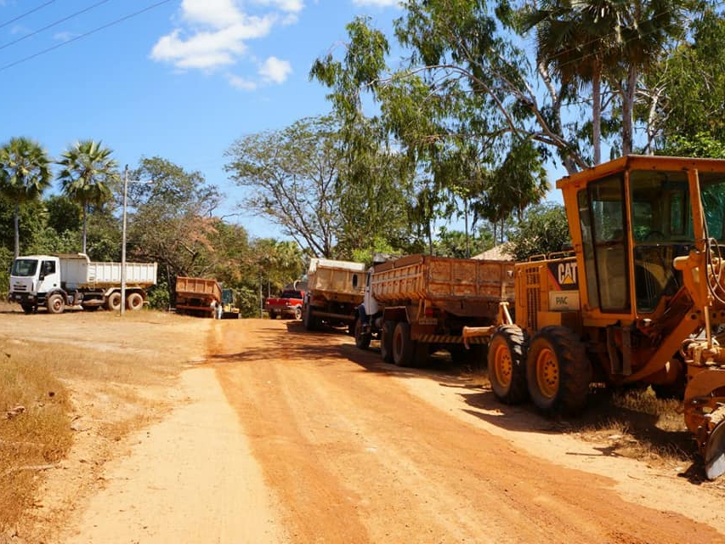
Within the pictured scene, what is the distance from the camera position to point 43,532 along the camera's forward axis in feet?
15.1

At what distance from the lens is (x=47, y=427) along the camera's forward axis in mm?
6854

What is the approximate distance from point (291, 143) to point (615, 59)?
2713cm

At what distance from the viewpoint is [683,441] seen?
7.58 metres

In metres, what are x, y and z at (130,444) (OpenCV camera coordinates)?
(-2.60, 1.93, 7.38)

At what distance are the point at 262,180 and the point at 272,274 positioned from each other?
13.0 metres

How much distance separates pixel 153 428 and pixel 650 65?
14344mm

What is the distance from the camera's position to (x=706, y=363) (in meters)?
6.95

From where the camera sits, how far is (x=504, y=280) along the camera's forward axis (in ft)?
48.6

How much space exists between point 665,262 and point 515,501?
4267 millimetres

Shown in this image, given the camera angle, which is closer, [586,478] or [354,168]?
[586,478]

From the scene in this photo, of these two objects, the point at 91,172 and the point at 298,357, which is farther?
the point at 91,172

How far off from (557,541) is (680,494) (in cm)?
186

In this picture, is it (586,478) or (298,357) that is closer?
(586,478)

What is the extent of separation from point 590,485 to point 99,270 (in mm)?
30417

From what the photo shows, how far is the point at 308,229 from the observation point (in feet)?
136

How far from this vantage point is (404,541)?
4.71 m

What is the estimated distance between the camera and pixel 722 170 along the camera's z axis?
8337 millimetres

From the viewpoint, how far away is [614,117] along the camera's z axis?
68.1 ft

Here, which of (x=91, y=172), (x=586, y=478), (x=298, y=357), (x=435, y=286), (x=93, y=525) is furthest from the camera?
(x=91, y=172)

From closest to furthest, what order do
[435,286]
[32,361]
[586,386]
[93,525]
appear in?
[93,525], [586,386], [32,361], [435,286]

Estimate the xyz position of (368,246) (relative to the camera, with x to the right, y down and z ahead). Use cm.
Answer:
(33, -147, 3764)

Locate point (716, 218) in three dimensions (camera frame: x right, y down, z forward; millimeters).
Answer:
(4498, -685, 8486)
